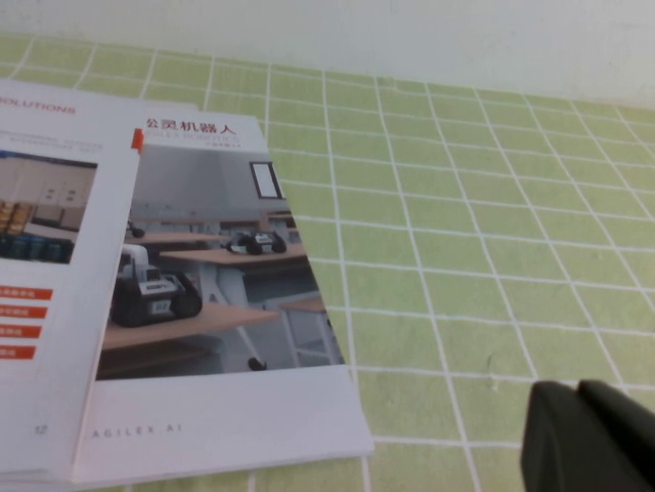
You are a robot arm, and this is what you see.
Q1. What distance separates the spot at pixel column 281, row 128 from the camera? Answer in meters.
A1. 0.507 meters.

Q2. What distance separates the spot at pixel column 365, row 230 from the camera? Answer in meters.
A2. 0.421 meters.

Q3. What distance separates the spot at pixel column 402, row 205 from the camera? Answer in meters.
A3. 0.452 meters.

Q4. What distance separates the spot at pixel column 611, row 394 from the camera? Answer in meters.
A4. 0.108 meters.

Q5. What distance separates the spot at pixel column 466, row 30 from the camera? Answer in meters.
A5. 0.601 meters.

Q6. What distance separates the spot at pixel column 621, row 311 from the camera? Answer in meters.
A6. 0.409 meters.

